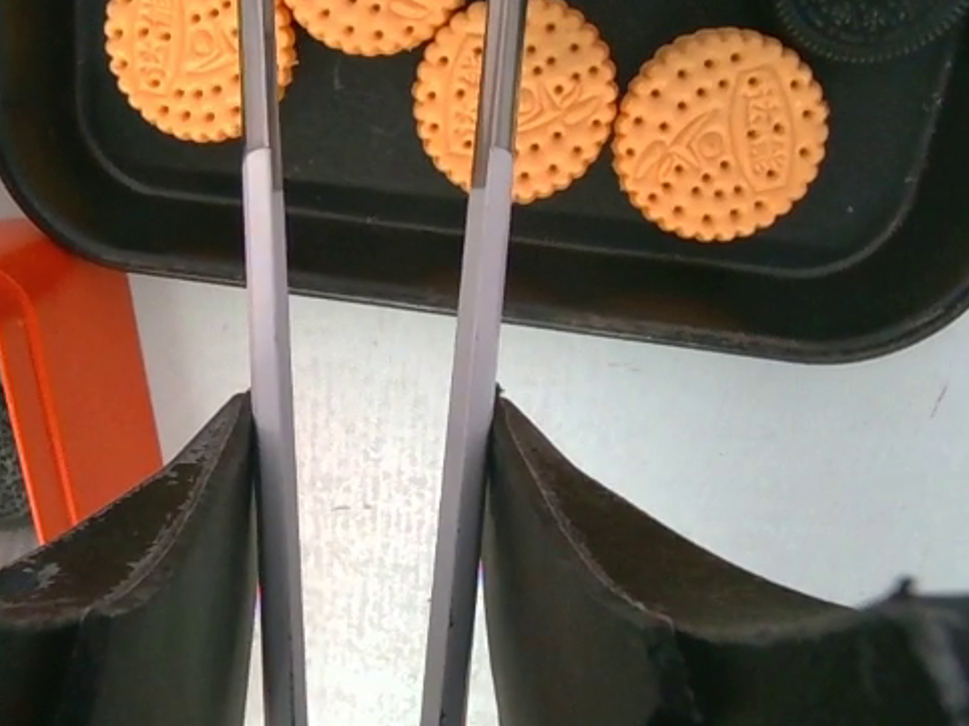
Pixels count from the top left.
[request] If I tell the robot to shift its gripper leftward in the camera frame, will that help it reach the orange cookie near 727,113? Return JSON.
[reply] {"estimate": "no"}
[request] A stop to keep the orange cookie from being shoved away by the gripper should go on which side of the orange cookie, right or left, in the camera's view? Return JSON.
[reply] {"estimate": "right"}
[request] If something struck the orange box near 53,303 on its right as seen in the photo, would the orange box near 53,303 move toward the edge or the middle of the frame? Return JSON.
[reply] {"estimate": "the edge"}
